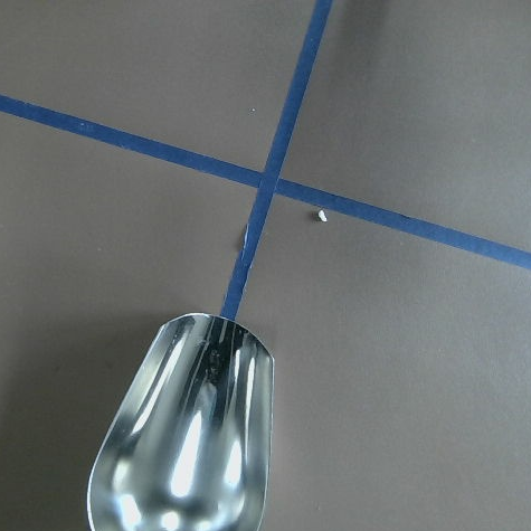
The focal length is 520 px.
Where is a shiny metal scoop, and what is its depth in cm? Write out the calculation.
Pixel: (179, 470)
Edge pixels: (112, 423), (271, 429)
Apparent size = √((271 - 112)² + (429 - 423)²) = 159 px
Physical size ≈ 9.3 cm
Distance = focal length × physical size / apparent size = 520 × 9.3 / 159 = 30.4 cm
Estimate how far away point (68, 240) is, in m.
0.321
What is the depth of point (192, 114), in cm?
32.3
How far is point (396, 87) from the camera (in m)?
0.322
